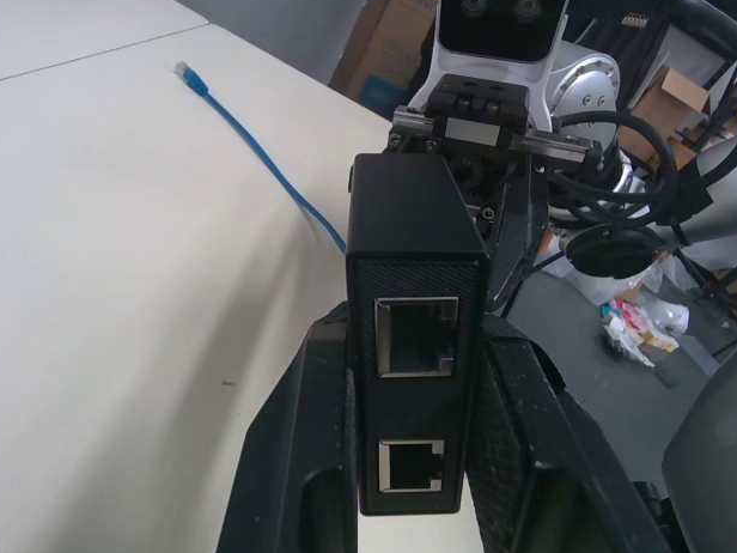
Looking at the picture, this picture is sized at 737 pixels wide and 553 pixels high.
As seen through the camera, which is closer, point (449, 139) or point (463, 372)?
point (463, 372)

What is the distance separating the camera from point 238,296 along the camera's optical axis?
278 mm

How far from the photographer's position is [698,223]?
328 mm

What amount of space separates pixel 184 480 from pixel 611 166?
291 mm

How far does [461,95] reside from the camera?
17.3cm

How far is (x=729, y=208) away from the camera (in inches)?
12.42

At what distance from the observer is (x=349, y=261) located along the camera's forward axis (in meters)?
0.071

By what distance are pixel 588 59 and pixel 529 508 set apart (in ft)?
0.807

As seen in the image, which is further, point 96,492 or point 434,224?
point 96,492

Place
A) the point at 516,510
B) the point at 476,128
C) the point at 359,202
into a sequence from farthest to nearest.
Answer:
the point at 476,128 → the point at 359,202 → the point at 516,510

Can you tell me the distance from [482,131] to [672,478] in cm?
26.3

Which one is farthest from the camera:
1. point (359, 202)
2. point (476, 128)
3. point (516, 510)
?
point (476, 128)

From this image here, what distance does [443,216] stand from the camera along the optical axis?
0.082 m

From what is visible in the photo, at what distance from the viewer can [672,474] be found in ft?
0.961

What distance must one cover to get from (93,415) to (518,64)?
8.53 inches

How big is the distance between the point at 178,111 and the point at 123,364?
0.905 feet

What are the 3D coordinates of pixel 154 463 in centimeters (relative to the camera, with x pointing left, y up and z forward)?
(8.7, -7.7, 19.0)

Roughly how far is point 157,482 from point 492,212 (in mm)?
168

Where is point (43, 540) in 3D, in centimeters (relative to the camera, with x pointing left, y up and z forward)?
(11.0, -8.9, 15.6)

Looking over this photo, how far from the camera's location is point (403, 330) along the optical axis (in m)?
0.074

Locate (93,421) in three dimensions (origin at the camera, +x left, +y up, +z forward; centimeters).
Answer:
(11.3, -6.0, 19.0)

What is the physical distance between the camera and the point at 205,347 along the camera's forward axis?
0.241 meters

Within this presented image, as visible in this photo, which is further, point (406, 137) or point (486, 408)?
point (406, 137)
